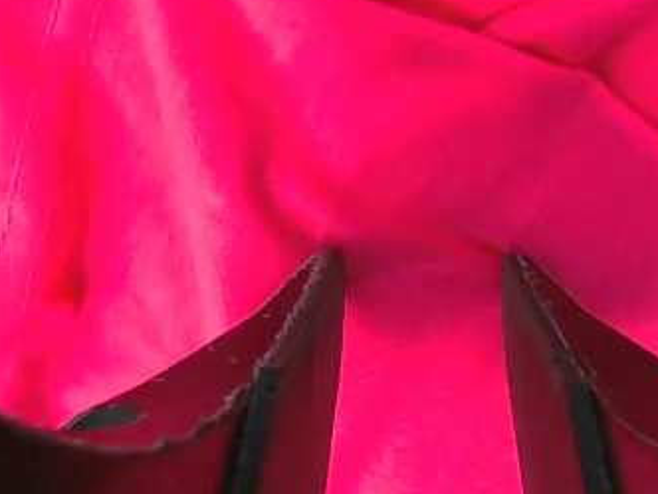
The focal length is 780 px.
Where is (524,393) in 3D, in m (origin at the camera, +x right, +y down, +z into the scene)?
(0.030, 0.022, 0.119)

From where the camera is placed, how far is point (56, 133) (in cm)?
15.8

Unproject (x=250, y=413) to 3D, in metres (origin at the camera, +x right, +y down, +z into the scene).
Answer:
(-0.008, 0.017, 0.082)

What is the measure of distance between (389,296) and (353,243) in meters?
0.01

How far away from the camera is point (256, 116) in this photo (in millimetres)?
143

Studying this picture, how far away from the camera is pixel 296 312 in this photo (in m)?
0.11

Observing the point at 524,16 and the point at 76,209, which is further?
the point at 76,209

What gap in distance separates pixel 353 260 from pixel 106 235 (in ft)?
0.17

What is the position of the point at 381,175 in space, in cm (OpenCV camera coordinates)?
(1.0, -1.3, 13.9)

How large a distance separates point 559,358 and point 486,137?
52 millimetres

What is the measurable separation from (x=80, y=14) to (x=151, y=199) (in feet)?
0.12

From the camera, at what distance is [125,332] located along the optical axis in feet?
0.55

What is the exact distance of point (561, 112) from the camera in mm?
129

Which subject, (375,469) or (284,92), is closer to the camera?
(284,92)

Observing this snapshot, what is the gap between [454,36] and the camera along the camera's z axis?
0.13 metres

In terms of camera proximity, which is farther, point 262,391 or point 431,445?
point 431,445

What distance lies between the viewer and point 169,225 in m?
0.16

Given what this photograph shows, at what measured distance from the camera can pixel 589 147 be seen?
0.429 ft

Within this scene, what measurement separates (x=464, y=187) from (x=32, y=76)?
8.5 centimetres

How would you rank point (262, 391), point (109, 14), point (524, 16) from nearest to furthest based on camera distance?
point (262, 391), point (524, 16), point (109, 14)

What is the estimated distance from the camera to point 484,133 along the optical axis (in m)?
0.13

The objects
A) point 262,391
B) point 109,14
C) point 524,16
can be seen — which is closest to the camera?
point 262,391

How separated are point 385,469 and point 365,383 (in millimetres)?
19
